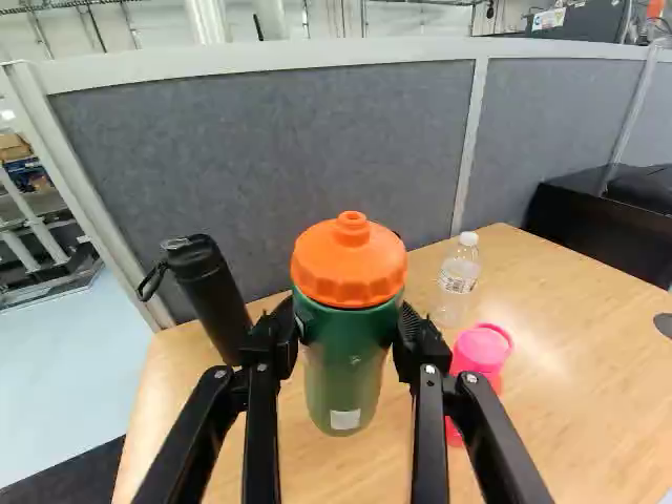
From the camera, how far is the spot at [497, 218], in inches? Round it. 35
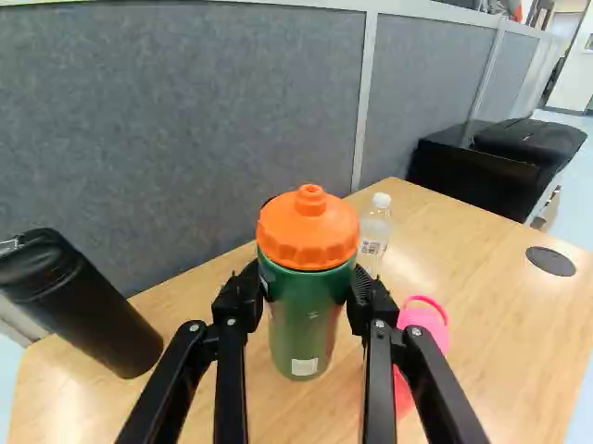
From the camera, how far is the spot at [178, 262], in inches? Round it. 20
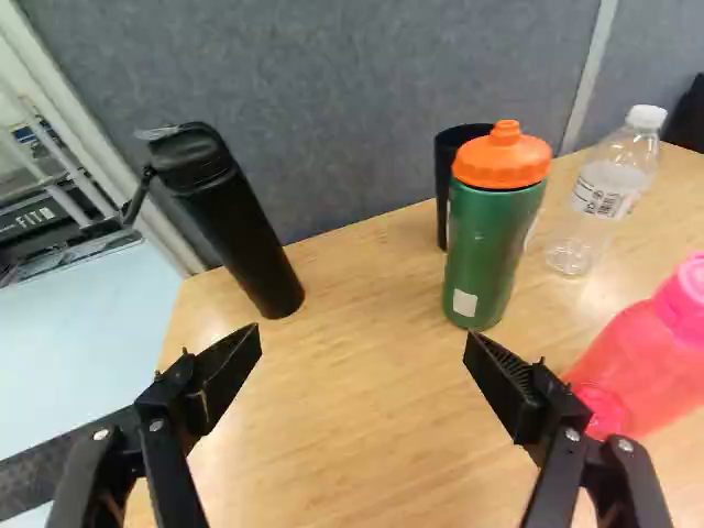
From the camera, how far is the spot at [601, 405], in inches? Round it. 8
